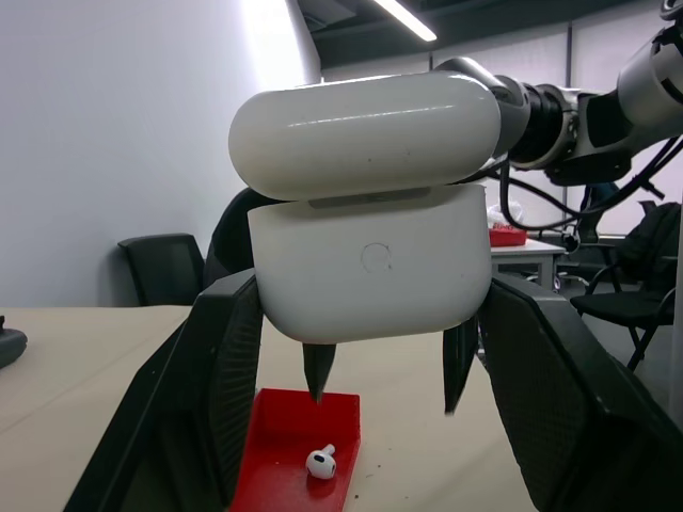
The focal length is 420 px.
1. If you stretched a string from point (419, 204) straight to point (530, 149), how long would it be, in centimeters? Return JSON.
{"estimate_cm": 30.2}
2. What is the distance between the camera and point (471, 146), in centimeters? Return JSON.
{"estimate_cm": 7.4}
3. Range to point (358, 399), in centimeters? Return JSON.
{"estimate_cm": 28.8}
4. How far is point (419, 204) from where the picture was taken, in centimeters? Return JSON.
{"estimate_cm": 8.5}
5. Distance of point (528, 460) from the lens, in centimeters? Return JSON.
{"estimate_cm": 7.2}
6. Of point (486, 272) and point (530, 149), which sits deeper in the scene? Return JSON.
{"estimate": "point (530, 149)"}
